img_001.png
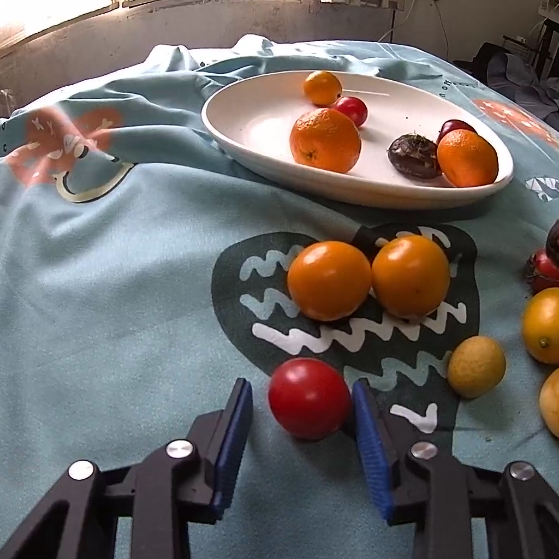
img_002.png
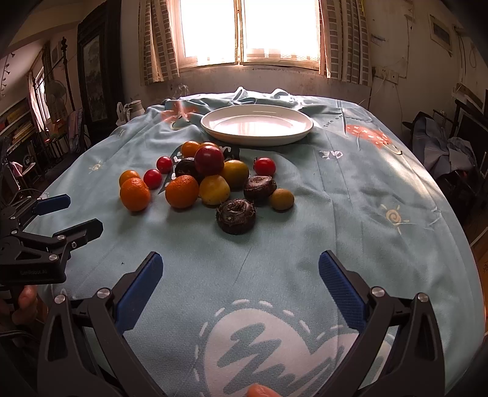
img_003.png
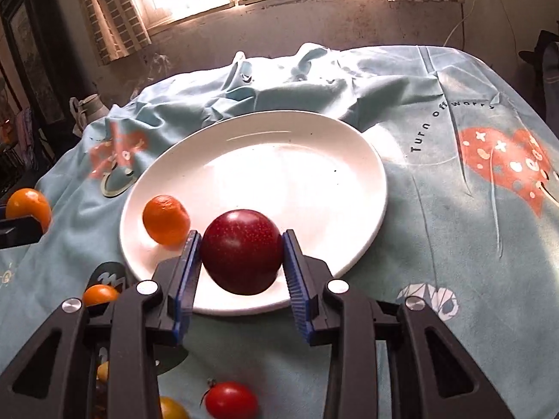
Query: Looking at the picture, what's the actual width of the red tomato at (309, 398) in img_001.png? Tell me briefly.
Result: 2.8 cm wide.
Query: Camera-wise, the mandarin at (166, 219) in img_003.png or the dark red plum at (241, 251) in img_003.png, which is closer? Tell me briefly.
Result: Looks like the dark red plum.
